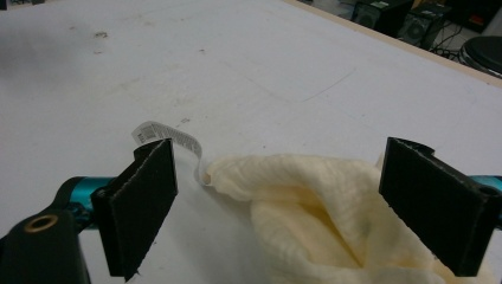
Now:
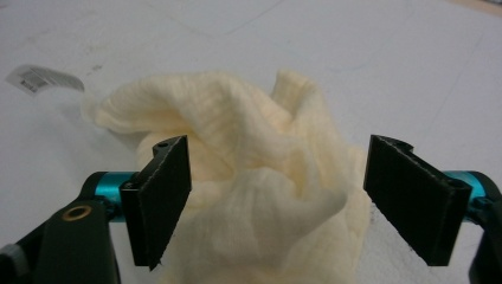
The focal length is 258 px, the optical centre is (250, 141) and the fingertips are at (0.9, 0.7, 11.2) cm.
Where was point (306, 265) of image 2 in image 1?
out of view
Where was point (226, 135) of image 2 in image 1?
[359, 222]
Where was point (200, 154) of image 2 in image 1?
[315, 231]
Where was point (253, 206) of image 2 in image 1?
out of view
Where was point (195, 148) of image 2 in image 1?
[309, 224]
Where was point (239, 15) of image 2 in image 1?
[312, 84]
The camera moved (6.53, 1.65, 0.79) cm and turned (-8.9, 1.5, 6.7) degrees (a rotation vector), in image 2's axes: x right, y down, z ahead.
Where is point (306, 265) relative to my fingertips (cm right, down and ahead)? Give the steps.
Match in image 1: out of view, so can't triangulate
Depth ≈ 9.9 cm
Right of the camera = (x − centre x) × depth / focal length = (306 − 250) × 9.9 / 258 = 2.1 cm
Down from the camera = (y − centre y) × depth / focal length = (265 − 141) × 9.9 / 258 = 4.8 cm
Offset = (right, down, depth) − fingertips = (2.1, 4.8, 9.9) − (0.9, 0.7, 11.2) = (1.2, 4.1, -1.3) cm
Between the fingers? no
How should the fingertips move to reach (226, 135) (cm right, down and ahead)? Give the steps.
Match in image 1: (359, 222)
Lens distortion: small
Without the rotation = (359, 222) rotated by (8.9, -1.5, -6.7) degrees = (354, 167)
Disparity in x = 354 − 226 = 128 px
Pixels from centre = 354 − 250 = 104 px
Depth = (focal length × move right − pixels from centre × move ahead) / disparity = (258 × 6.53 − 104 × 0.79) / 128 = (1684.74 − 82.16) / 128 = 1602.58 / 128 = 12.5 cm
Right of the camera = (x − centre x) × depth / focal length = (226 − 250) × 12.5 / 258 = -1.2 cm
Down from the camera = (y − centre y) × depth / focal length = (135 − 141) × 12.5 / 258 = -0.3 cm
Offset = (right, down, depth) − fingertips = (-1.2, -0.3, 12.5) − (0.9, 0.7, 11.2) = (-2.1, -1.0, 1.3) cm
Between the fingers? no
